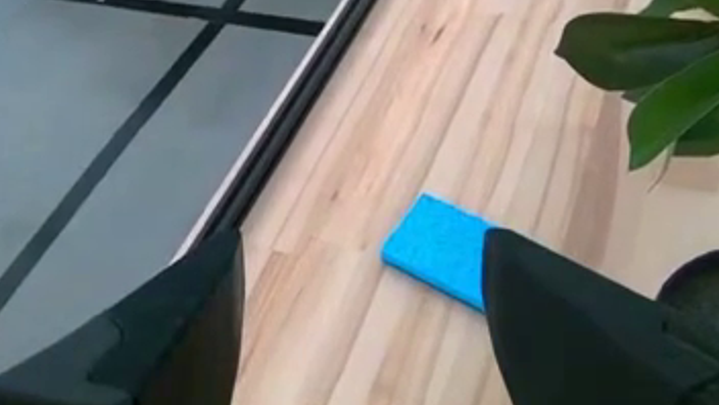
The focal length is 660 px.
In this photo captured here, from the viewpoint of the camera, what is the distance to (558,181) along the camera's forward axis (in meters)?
0.534

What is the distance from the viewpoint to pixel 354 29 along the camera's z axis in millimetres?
688

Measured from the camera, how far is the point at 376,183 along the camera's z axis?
0.563 m

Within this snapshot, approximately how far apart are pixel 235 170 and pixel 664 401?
0.538m

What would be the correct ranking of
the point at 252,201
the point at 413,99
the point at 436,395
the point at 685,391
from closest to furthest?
the point at 685,391, the point at 436,395, the point at 252,201, the point at 413,99

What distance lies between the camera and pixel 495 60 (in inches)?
24.74

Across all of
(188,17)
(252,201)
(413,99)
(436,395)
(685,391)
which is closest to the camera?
(685,391)

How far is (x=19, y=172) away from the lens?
1880 mm

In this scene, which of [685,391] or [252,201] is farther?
[252,201]

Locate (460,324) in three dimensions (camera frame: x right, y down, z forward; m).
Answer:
(0.069, 0.084, 0.475)

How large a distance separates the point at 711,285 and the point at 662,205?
0.146 m

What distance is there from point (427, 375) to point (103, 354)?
409 mm

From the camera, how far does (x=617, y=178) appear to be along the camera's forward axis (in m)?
0.527

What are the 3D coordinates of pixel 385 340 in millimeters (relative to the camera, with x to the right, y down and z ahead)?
(17, 96, 476)

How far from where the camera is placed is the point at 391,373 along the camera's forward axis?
0.461 meters

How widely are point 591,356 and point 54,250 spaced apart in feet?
5.923

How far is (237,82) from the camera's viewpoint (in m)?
1.972

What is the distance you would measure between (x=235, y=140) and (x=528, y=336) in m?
1.783

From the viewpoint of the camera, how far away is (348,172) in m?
0.574

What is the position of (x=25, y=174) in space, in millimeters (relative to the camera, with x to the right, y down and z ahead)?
(-985, -80, 1871)

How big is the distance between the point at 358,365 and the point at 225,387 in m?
0.385

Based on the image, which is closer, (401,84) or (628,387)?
(628,387)
